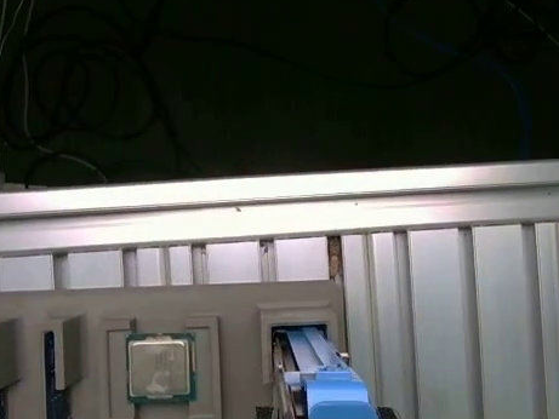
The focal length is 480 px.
How far does the spot at (125,392) lie from the point of view of this shot, in cm? Roughly is fine. Leave out the unit.
=> 26
How far does the spot at (486,96) lie from the point of view of this shot, in cm? Roughly is fine. Leave out the unit.
=> 115
What is the direct line distance between the spot at (217,222) and the spot at (125,392), in cm? Roughly is fine. Leave out the unit.
=> 11
